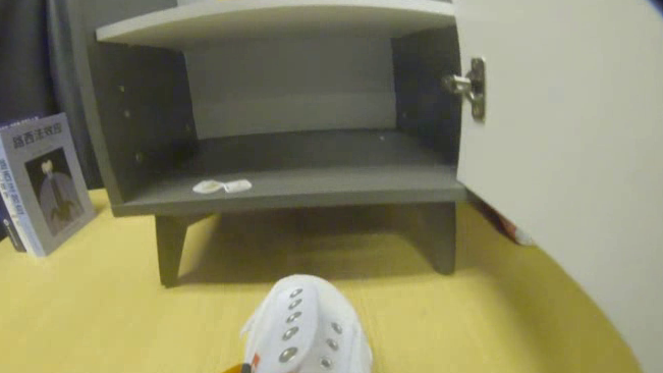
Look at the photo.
Please tell me the depth of the spot at pixel 275,83 as seen from the camera. In cm, please.
About 50.7 cm.
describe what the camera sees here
A small grey cabinet with its white door open stands on a yellowish surface, with books to the left and a white item with metal eyelets in front.
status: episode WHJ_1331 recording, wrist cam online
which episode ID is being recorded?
WHJ_1331
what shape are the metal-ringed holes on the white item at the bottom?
small and round
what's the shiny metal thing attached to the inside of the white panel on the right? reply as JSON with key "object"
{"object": "hinge"}
